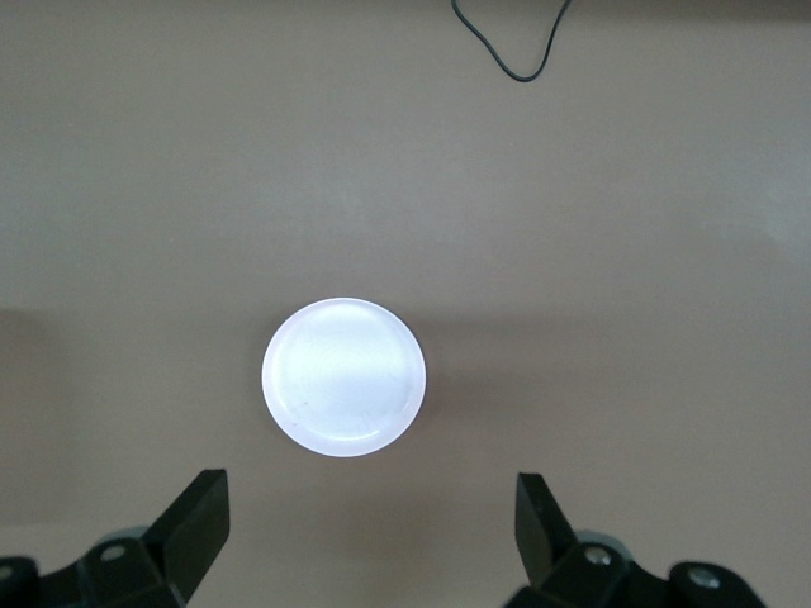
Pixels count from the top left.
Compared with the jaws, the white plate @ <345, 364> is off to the left.
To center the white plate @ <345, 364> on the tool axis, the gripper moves 2.3 inches left and 2.1 inches down.
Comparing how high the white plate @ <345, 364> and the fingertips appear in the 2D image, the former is higher.
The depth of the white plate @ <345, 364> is 22.3 inches.
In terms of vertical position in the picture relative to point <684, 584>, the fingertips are further up.
